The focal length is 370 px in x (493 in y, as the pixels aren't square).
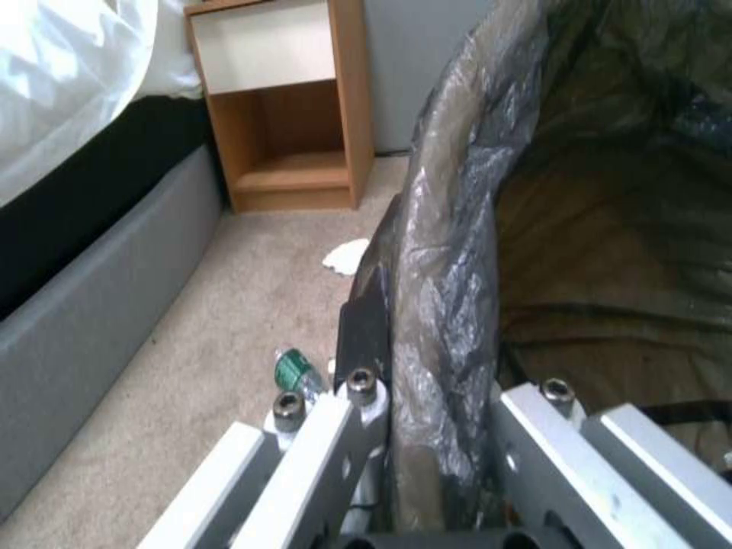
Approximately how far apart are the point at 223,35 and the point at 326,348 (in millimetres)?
655

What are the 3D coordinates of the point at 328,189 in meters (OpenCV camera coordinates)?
(-0.105, -0.197, 1.103)

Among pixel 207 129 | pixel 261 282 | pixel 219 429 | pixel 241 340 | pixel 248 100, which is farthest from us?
pixel 248 100

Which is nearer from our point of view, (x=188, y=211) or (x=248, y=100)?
(x=188, y=211)

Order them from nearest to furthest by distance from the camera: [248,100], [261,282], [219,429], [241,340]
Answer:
[219,429]
[241,340]
[261,282]
[248,100]

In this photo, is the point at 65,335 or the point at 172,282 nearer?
the point at 65,335

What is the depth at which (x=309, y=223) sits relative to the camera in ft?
3.504

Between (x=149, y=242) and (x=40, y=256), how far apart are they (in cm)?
20.5

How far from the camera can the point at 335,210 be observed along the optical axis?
1104mm

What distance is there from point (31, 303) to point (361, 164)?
0.809m

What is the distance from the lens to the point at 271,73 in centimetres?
94.8

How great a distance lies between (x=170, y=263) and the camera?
2.813 feet

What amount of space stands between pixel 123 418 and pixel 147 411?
1.56 inches

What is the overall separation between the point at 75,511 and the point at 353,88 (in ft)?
2.988

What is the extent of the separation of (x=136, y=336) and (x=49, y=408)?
18.5 cm

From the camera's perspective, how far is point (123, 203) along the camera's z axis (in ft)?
2.514

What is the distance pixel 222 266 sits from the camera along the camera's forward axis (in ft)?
3.116

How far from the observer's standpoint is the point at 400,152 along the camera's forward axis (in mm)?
1336

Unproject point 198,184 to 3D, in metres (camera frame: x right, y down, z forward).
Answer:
(-0.431, -0.185, 0.972)

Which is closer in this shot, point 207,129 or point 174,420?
point 174,420

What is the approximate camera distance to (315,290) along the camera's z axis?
0.845 m

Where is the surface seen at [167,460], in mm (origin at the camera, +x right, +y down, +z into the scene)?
(-307, 212, 579)

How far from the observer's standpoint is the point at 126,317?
2.401 ft
